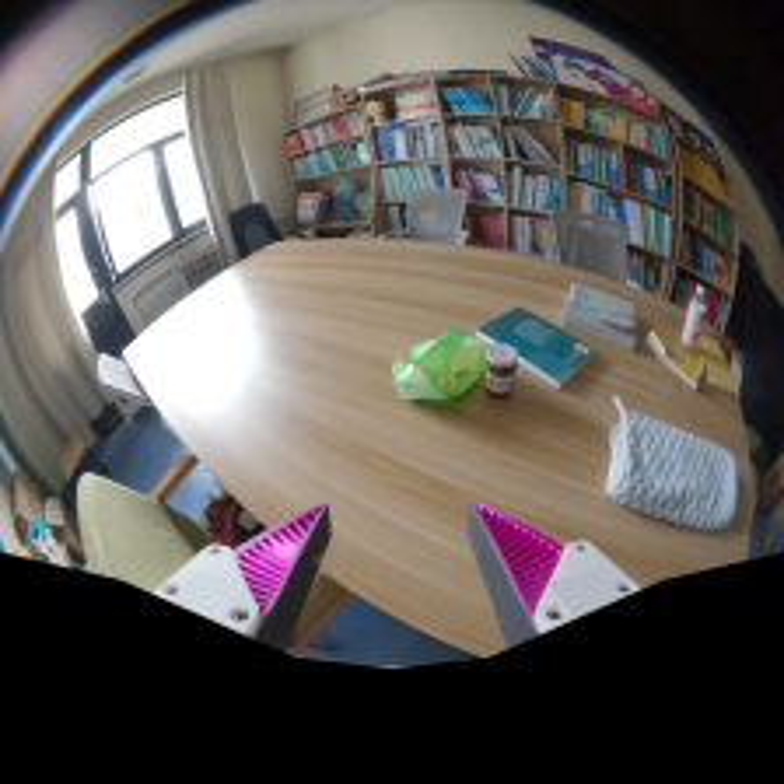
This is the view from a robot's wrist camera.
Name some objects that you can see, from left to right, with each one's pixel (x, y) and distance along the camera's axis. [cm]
wooden bookshelf: [362, 176], 216.1 cm
gray mesh chair: [432, 215], 188.8 cm
green plastic bag: [449, 365], 55.1 cm
small brown jar: [502, 362], 49.6 cm
teal book: [547, 351], 60.2 cm
gray mesh chair: [593, 243], 117.1 cm

